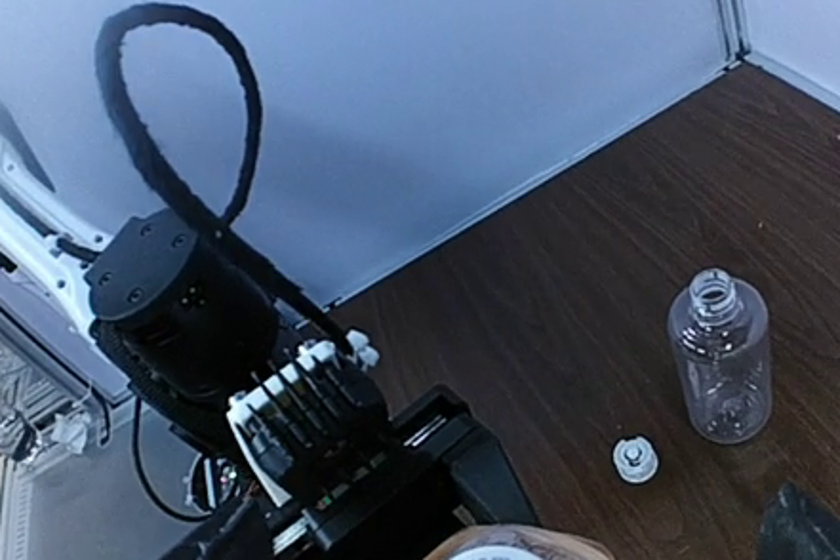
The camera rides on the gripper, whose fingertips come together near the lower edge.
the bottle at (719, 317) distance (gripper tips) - 12.5 inches.
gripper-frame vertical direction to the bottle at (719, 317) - Down.
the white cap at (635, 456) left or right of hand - Right.
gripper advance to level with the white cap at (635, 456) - 11.2 inches.
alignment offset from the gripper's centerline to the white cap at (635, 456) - 3.8 inches to the right, then 11.2 inches down.
